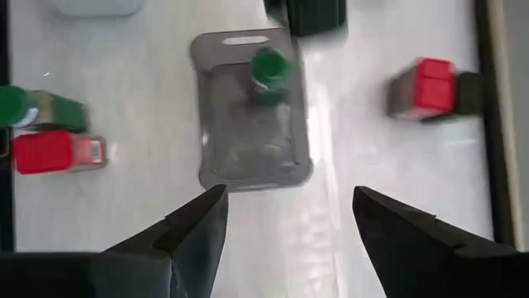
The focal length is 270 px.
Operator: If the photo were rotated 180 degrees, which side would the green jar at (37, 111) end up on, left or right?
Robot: right
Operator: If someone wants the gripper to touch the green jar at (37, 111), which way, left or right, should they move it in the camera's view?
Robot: left
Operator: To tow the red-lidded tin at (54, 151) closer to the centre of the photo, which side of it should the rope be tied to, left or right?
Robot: right
